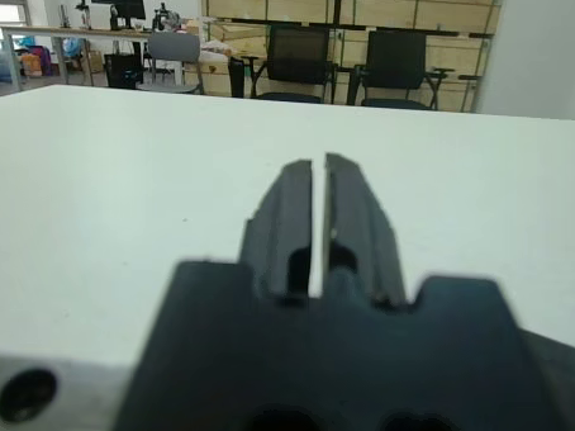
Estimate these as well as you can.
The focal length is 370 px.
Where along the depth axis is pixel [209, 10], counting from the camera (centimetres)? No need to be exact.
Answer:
Close to 267 centimetres.
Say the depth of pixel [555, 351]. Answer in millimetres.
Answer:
I'd say 119 millimetres.
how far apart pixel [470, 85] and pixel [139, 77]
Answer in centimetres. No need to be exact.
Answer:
Around 260 centimetres.
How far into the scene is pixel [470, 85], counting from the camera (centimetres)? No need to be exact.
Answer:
It's roughly 269 centimetres from the lens.
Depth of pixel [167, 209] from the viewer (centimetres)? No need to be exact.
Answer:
I'd say 27 centimetres.
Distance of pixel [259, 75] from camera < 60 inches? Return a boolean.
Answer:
false
